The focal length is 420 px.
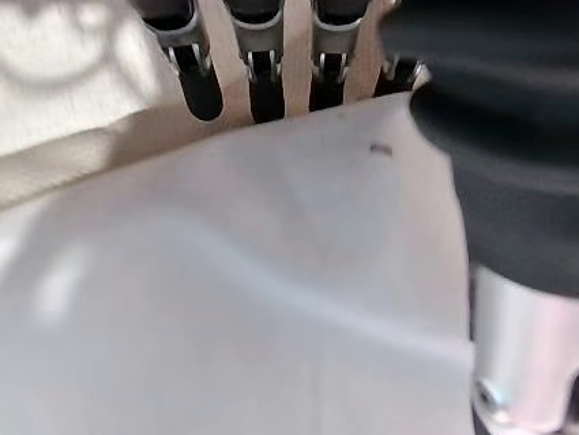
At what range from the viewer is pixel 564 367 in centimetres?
7.7

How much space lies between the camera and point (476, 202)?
69mm

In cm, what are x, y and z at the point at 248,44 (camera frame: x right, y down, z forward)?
(-1.4, -5.8, 14.3)

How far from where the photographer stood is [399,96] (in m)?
0.170

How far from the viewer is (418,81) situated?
0.521ft

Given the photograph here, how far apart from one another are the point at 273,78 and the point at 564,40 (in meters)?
0.114

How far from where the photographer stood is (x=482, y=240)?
0.072 metres

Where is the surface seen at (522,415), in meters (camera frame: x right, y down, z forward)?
(0.047, 0.040, 0.087)

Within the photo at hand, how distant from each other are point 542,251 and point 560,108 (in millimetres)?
22

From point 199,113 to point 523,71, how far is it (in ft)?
0.432

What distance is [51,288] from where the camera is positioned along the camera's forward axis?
0.495ft

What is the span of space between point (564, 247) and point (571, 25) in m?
0.031

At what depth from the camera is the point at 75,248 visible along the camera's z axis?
156mm

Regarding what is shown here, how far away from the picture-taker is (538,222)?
0.064 meters

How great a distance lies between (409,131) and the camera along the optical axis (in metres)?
0.166

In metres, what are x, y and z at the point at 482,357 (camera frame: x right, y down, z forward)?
(0.039, 0.028, 0.087)
